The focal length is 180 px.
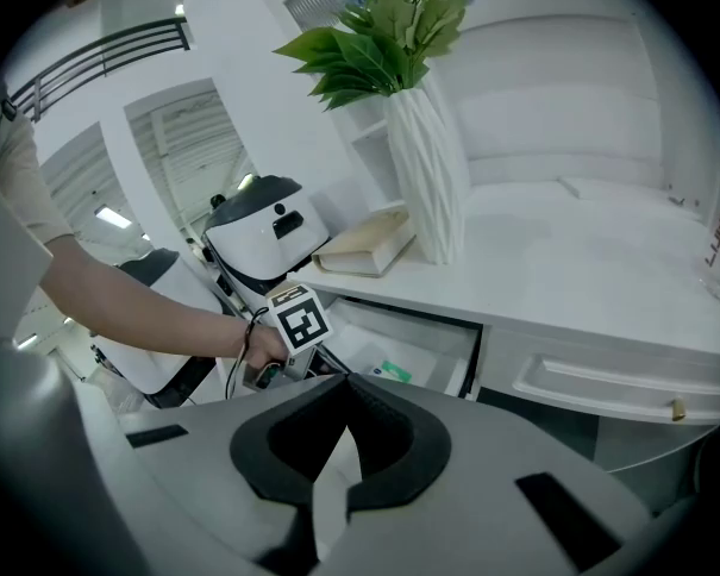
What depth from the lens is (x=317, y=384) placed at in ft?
0.296

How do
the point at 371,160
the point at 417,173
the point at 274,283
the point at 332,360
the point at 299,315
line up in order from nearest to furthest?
the point at 417,173, the point at 299,315, the point at 332,360, the point at 371,160, the point at 274,283

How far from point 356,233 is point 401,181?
0.156 meters

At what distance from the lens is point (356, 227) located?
14.81 inches

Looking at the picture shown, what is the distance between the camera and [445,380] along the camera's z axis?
28.7 centimetres

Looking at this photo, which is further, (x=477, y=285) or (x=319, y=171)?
(x=319, y=171)

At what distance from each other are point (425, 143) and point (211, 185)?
5033 mm

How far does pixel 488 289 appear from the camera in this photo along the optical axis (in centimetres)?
16.7

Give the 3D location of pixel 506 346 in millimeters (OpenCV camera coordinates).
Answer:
(166, 67, 168)

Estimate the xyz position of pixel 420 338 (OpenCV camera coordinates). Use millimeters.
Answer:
(120, 100, 342)

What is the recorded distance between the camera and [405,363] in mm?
349

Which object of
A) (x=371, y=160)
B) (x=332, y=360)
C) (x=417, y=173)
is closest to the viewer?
(x=417, y=173)

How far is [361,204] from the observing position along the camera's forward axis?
886mm

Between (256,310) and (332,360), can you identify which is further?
(256,310)

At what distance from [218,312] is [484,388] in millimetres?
891

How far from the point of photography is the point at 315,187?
98.4 cm

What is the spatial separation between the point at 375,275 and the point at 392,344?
0.674 feet

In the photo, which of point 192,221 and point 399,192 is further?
point 192,221

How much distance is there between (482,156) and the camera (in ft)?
1.431

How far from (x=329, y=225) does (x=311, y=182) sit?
0.294 meters

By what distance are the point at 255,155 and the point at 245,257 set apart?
40.98 inches

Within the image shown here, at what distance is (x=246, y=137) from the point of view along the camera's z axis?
0.991m

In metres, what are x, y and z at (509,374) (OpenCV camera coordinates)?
(0.194, 0.112, 0.183)
